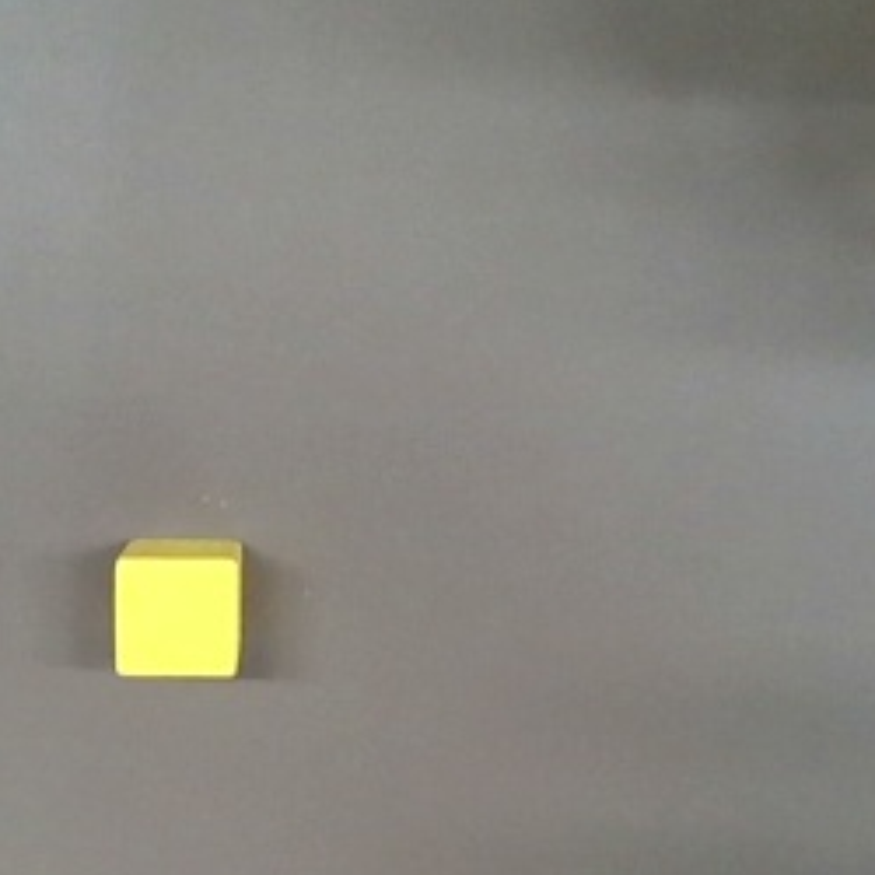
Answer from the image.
Operator: Please check if the yellow block at column 180, row 586's width goes beyond 0.1 m. (yes/no)
Robot: No.
Operator: what is distance of the yellow block at column 180, row 586 to the camera
Robot: 0.544 m.
